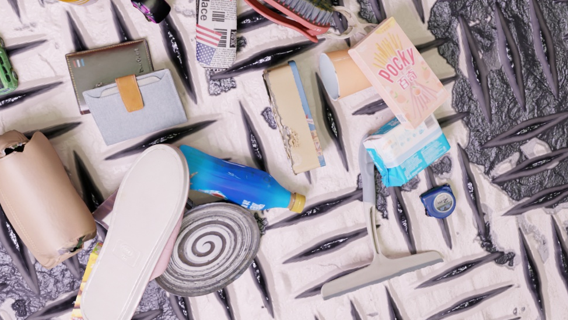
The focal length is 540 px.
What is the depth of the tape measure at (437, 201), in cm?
92.3
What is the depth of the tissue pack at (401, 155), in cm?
87.2
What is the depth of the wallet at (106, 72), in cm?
81.9
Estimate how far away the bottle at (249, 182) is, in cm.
84.3
